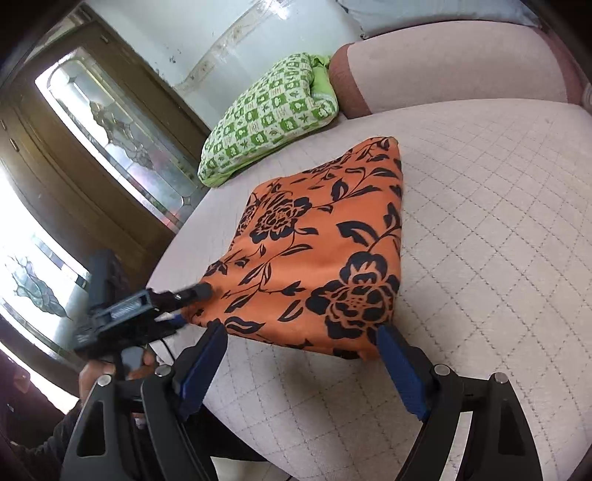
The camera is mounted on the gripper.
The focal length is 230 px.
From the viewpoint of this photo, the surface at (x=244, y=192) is 21.7 inches away.
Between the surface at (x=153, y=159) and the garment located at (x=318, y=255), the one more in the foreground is the garment located at (x=318, y=255).
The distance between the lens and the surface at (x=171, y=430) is 1.7 inches.
